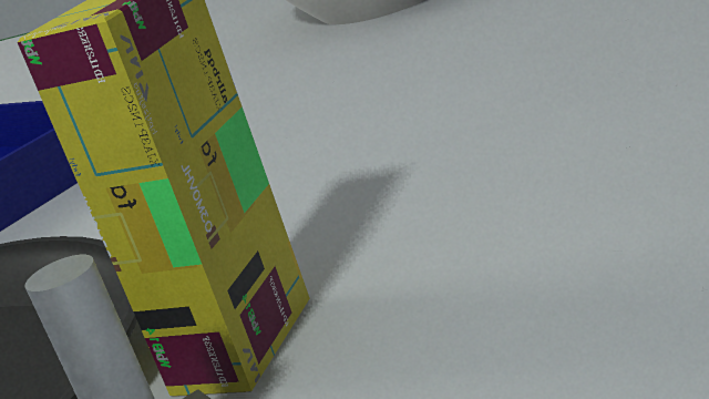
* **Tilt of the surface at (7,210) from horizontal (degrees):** 90 deg
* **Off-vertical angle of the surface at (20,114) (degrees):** 0 deg
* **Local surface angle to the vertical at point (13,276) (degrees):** 62 deg
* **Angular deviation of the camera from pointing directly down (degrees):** 68 deg
